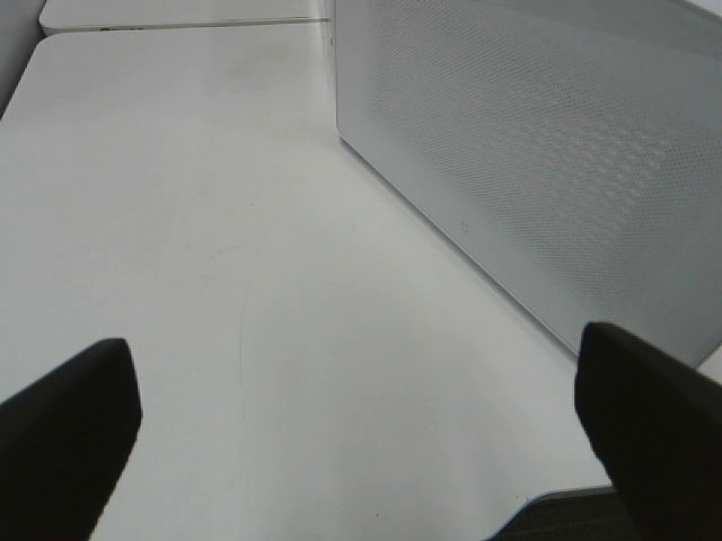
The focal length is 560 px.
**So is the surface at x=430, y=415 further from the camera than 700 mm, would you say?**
No

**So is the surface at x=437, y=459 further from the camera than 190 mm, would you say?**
Yes

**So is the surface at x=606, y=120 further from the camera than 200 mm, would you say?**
Yes

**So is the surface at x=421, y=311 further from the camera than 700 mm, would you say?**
No

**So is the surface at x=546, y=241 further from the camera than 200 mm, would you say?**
Yes

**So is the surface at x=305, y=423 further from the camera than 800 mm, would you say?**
No

